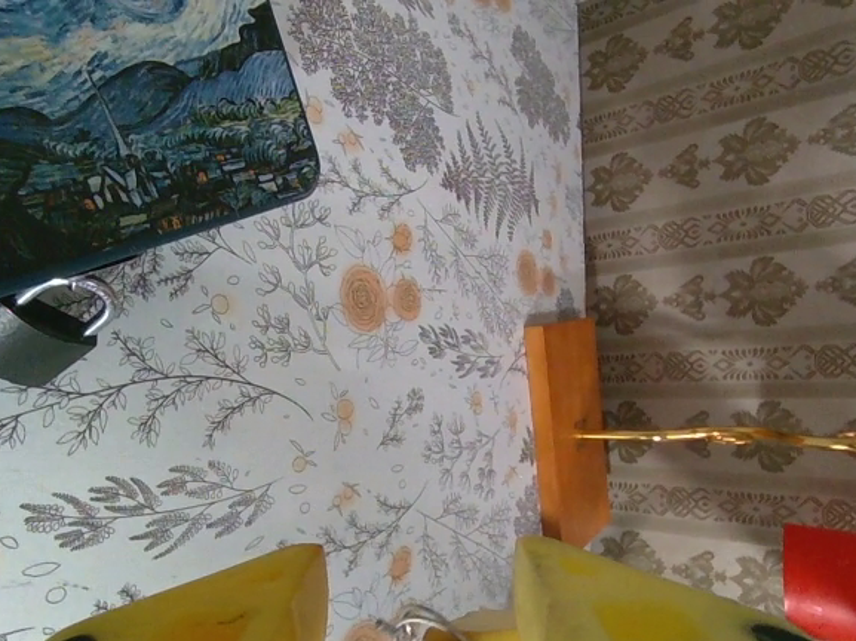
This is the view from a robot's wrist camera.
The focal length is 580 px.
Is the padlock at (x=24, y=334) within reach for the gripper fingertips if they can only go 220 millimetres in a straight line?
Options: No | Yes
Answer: Yes
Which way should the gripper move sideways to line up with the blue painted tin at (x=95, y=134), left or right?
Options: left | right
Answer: left
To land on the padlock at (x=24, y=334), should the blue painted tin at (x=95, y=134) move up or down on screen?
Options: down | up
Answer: down
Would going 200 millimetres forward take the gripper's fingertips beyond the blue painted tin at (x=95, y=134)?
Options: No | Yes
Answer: Yes
